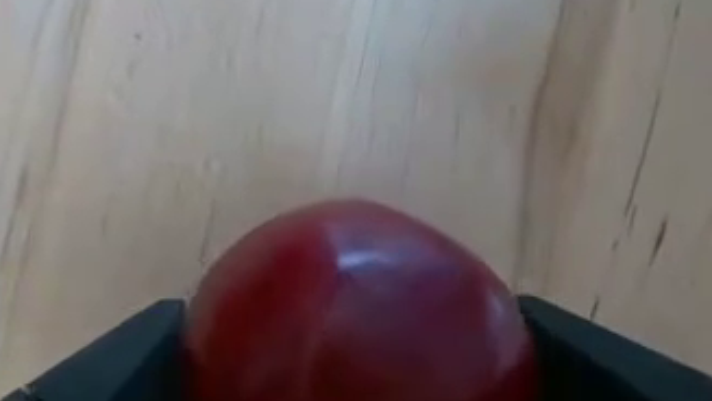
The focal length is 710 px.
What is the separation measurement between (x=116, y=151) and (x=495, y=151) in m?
0.062

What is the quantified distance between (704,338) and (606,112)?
0.130 feet

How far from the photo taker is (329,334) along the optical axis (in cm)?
8.0

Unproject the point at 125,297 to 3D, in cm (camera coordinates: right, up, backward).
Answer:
(-3.7, -1.6, -11.1)

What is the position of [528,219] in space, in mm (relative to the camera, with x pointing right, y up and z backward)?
(28, -3, -117)

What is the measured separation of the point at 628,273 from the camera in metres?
0.118

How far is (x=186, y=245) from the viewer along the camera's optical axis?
0.112 m

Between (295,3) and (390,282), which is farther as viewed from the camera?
(295,3)

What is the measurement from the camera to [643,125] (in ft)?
0.394

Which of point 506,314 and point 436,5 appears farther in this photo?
point 436,5

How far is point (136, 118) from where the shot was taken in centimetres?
11.3

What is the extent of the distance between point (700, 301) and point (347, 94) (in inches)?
2.60

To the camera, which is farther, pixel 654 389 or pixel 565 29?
pixel 565 29

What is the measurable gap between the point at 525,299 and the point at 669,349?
3.1 centimetres

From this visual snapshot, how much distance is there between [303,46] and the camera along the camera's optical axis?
0.380 ft

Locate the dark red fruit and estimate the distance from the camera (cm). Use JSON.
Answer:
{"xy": [358, 380], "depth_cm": 7.9}

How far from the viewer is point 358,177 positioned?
0.115 metres

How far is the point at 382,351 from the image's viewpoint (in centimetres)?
8.0
